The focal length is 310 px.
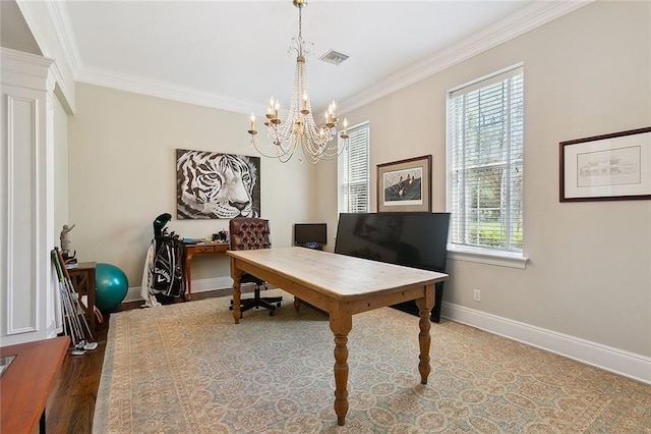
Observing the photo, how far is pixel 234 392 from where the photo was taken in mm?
2006

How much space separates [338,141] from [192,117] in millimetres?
2252

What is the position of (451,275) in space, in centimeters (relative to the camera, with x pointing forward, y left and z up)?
(338, -137, -64)

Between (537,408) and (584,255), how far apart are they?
4.16 feet

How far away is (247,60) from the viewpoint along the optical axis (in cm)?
359

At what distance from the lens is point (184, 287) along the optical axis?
13.6ft

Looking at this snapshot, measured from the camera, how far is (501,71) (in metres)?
2.98

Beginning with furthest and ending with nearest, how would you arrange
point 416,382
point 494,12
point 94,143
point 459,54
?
point 94,143, point 459,54, point 494,12, point 416,382

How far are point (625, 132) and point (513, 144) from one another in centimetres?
81

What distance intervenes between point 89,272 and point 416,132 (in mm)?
3827

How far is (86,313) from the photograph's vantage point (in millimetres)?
2998

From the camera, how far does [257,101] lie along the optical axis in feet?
16.2

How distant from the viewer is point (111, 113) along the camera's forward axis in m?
4.02

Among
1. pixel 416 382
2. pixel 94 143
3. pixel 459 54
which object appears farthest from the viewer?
pixel 94 143

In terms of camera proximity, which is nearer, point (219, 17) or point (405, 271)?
point (405, 271)

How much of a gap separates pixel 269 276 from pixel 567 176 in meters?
2.53

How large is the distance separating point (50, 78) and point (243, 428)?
310 centimetres

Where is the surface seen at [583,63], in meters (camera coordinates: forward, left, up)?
(2.42, -2.01, 1.19)

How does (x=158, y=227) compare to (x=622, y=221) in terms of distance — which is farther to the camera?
(x=158, y=227)

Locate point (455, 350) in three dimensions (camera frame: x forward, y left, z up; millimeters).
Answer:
(2602, -1085, -1119)

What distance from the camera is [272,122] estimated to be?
7.97 feet

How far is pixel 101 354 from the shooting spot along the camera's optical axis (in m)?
2.57

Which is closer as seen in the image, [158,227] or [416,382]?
[416,382]
